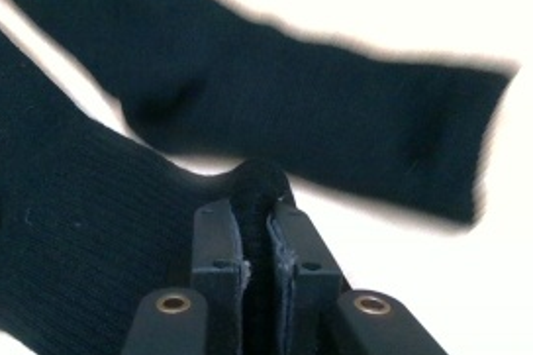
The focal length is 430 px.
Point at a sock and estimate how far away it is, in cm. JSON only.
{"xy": [369, 124], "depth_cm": 16.7}
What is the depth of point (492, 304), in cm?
14.0
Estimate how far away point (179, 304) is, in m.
0.073
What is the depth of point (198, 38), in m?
0.192
